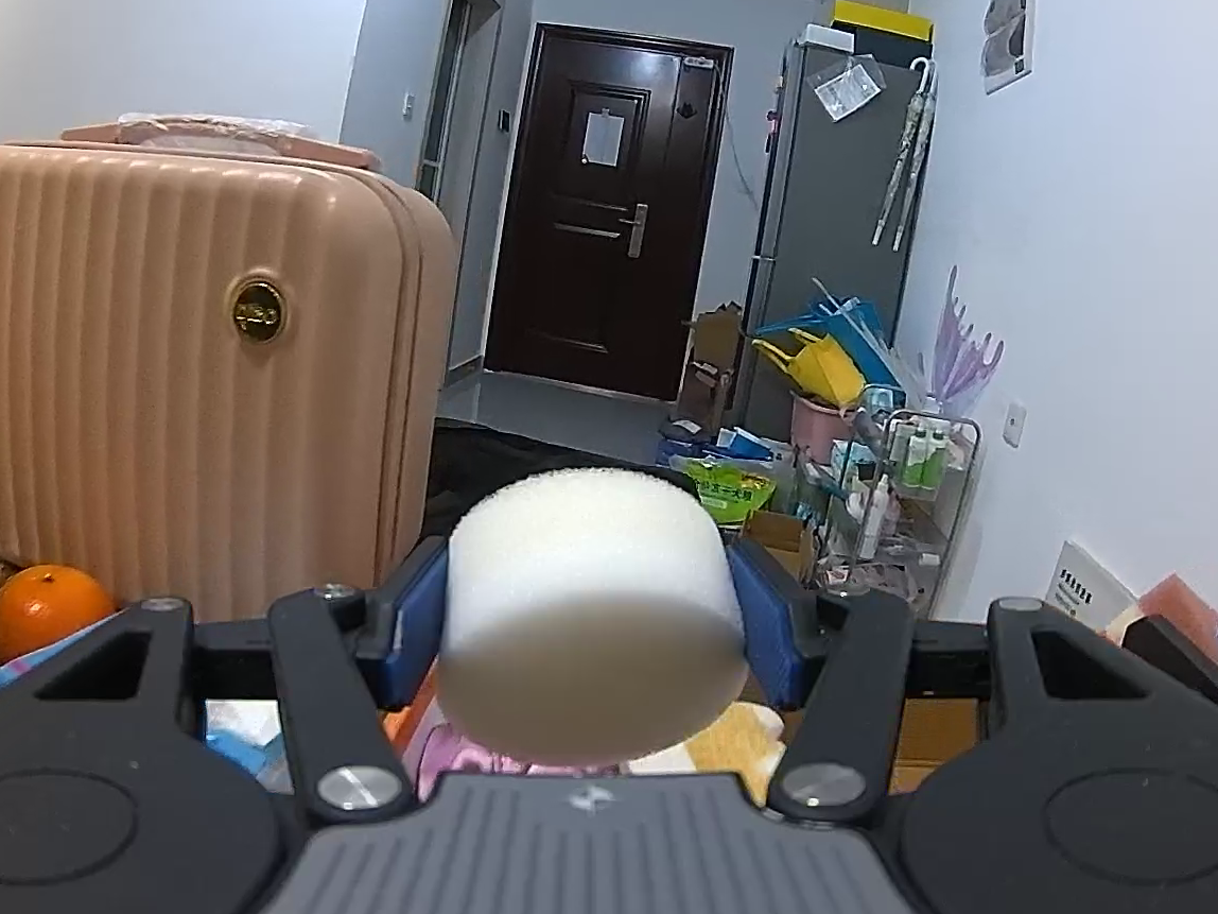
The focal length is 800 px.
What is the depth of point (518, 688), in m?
0.12
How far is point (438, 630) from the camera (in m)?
0.12
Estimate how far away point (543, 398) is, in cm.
447.0
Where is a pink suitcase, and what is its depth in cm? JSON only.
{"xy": [183, 364], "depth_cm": 30.8}
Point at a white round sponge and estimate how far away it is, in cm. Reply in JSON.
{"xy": [595, 642], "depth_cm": 11.3}
